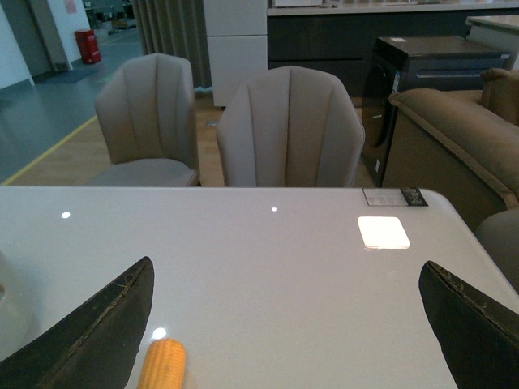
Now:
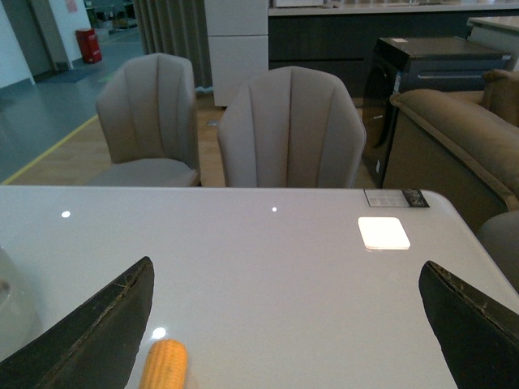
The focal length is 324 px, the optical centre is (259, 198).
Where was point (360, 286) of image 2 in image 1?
[359, 285]
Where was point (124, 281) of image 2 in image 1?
on the gripper
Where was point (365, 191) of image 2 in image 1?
[363, 190]
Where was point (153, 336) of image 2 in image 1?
[153, 336]
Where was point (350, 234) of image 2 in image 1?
[349, 233]
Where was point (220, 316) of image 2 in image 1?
[220, 316]
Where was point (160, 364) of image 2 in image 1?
[158, 364]
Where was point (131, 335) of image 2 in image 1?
on the gripper
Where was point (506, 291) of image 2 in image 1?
[505, 290]
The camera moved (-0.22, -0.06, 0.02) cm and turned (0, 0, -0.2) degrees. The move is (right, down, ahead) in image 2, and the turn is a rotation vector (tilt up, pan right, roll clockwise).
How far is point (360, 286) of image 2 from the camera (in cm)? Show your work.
Same point in image 1: (359, 285)
Lens distortion: small
With the camera's turn undone = (359, 285) rotated by (0, 0, 0.2) degrees = (359, 285)
Shift in x = 359 - 360 = -1 px, too small to triangulate
Estimated depth ≈ 55.5 cm
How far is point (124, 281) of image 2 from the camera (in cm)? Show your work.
Same point in image 1: it moves with the camera, so can't triangulate
Estimated depth ≈ 8.5 cm
